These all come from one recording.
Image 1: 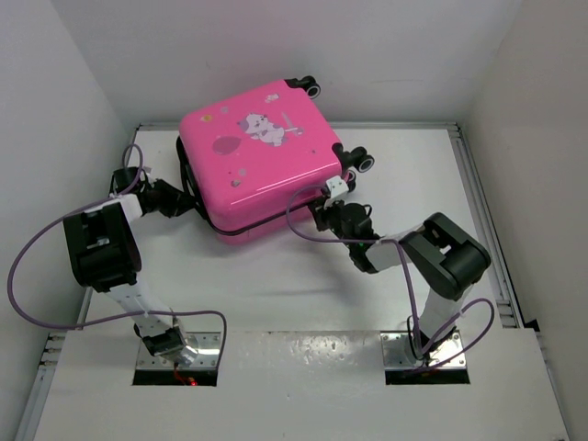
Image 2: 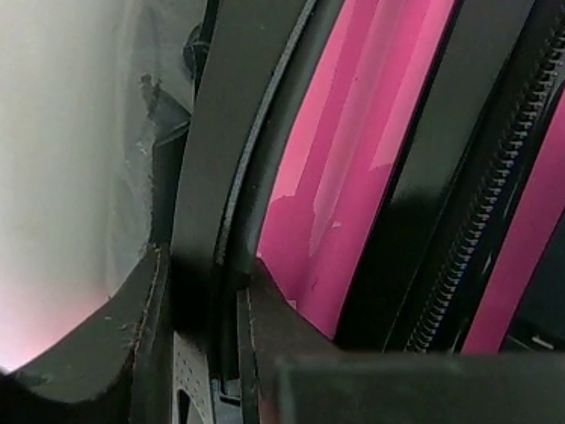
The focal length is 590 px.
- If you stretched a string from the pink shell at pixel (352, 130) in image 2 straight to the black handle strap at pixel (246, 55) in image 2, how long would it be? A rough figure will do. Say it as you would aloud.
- one inch
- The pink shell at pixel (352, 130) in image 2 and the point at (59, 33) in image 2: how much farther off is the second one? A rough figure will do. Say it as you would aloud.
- one inch
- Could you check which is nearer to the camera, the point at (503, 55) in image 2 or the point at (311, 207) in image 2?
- the point at (503, 55) in image 2
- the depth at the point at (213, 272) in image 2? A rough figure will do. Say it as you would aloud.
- five inches
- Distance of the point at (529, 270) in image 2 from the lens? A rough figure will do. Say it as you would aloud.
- four inches
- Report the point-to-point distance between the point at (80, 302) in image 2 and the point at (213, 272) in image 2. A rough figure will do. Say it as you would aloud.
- four inches
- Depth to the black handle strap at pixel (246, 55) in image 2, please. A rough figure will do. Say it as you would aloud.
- four inches
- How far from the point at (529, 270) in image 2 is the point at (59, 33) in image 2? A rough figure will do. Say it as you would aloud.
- five inches
